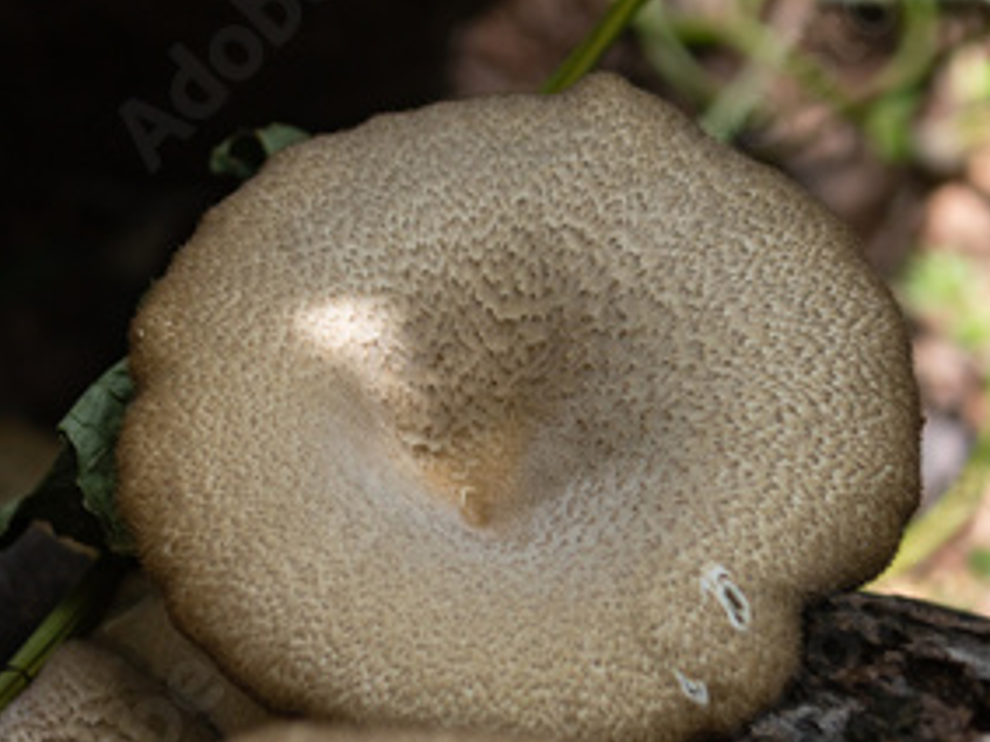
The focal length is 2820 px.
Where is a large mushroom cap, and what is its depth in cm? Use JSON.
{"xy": [519, 421], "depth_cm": 30.3}
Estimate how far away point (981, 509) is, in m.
0.44
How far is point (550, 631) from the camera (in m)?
0.28
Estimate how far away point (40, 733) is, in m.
0.29
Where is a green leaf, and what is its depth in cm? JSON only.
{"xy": [78, 474], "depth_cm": 29.6}
